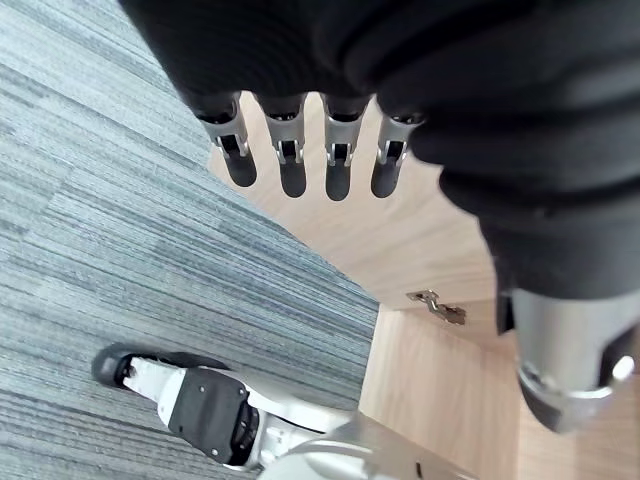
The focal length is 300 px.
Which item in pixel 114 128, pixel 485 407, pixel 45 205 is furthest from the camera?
pixel 485 407

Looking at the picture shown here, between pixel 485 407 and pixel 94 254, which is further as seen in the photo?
pixel 485 407

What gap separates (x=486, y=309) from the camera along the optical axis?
0.468 metres

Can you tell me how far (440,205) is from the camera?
328mm

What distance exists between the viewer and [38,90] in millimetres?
480

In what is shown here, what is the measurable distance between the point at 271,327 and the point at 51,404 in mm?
310

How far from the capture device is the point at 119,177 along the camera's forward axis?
1.648ft

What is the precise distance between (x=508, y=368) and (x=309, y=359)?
454mm

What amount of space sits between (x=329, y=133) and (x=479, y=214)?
0.102 m

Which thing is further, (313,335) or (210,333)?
(313,335)

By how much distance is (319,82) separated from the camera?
68mm

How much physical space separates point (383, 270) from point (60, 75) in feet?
2.064

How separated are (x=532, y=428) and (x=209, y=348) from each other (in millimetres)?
663

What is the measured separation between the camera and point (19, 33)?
1.599 ft

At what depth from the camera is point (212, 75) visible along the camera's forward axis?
0.068 metres

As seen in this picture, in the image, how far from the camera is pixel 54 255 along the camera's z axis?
0.438m

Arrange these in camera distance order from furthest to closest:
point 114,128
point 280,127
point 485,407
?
point 485,407 > point 114,128 > point 280,127

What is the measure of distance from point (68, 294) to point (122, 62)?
1.388 ft

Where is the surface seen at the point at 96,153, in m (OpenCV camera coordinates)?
(-0.380, -0.155, 0.496)

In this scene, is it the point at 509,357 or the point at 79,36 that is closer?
the point at 79,36

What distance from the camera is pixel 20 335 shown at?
15.70 inches

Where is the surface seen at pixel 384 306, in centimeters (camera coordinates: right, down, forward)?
(12.0, 12.5, 65.3)

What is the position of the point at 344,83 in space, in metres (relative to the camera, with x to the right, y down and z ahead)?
(0.003, -0.037, 0.068)
